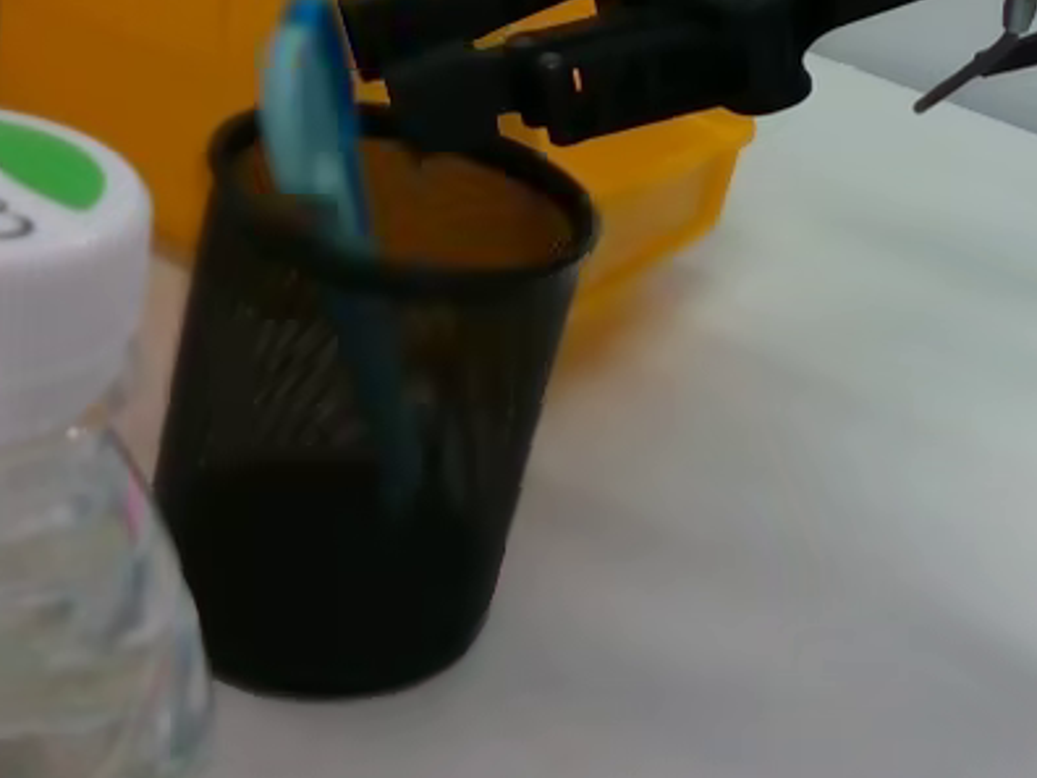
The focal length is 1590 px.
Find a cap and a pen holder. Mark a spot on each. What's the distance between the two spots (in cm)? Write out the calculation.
Cap: at (32, 213), depth ≈ 13.2 cm
Pen holder: at (333, 501), depth ≈ 32.5 cm
Difference in the image plane ≈ 6.5 cm
Depth difference = 32.5 - 13.2 = 19.3 cm
Distance = √(difference in the image plane² + depth difference²) = √(6.5² + 19.3²) = 20.4 cm
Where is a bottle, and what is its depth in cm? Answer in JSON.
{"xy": [61, 653], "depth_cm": 14.8}
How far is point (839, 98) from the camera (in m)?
0.82
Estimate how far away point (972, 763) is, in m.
0.38
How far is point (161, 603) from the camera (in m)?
0.16
